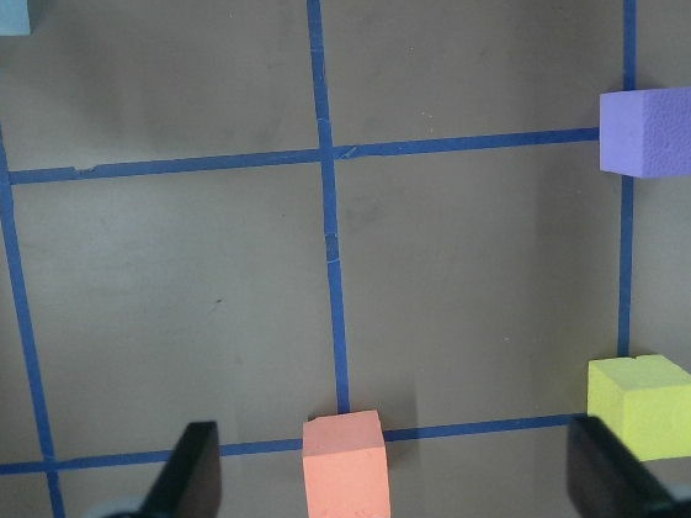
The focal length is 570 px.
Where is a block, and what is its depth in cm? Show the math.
Position in the image: (346, 470)
Endpoints: (305, 471), (386, 464)
Size in pixels = sqrt((386 - 305)**2 + (471 - 464)**2) = 81 px
Actual size ~ 6.0 cm
Depth = focal length * actual size / size in pixels = 570 * 6.0 / 81 = 42.2 cm
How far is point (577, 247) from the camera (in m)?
0.461
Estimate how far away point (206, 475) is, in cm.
13.2
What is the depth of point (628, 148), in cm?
40.4
